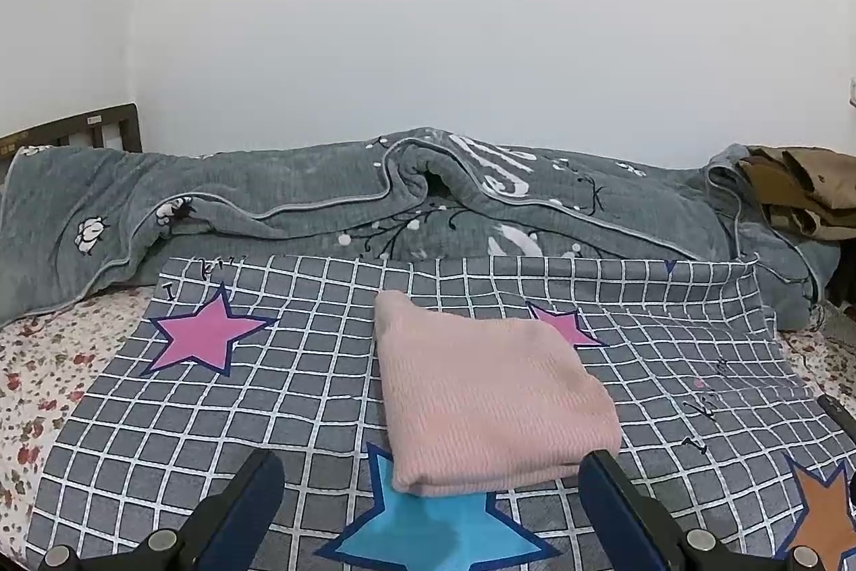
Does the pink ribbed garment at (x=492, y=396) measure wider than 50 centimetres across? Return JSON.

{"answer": false}

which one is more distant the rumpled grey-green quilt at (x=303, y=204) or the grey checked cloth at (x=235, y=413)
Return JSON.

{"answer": "rumpled grey-green quilt"}

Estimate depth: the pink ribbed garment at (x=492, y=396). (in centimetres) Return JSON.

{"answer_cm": 33.8}

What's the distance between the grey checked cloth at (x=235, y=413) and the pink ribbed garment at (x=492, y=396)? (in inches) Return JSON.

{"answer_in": 9.5}

